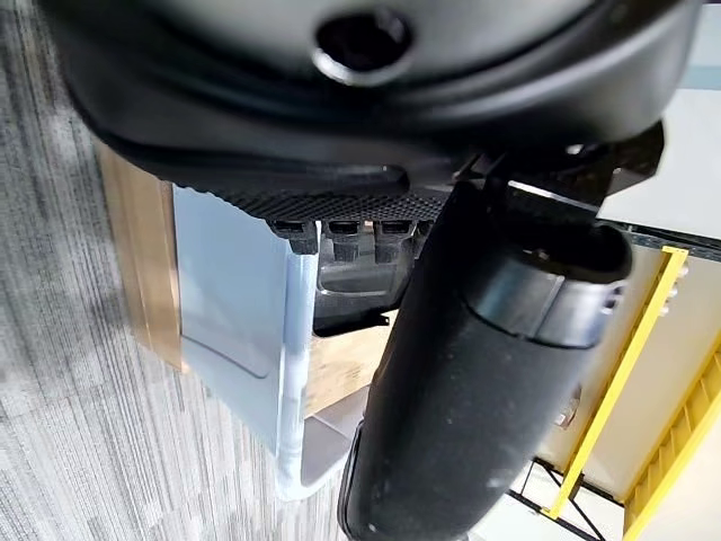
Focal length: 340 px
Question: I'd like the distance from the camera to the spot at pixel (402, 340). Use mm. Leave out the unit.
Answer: 74

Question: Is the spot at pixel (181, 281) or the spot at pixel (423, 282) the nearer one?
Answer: spot at pixel (423, 282)

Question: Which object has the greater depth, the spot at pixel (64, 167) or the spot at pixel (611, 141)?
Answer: spot at pixel (64, 167)

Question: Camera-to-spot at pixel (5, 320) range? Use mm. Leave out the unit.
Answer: 490

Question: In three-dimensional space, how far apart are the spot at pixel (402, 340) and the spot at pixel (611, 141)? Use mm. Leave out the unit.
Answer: 51

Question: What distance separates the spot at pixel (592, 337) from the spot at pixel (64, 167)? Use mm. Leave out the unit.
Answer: 683

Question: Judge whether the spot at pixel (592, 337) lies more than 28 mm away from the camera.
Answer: Yep

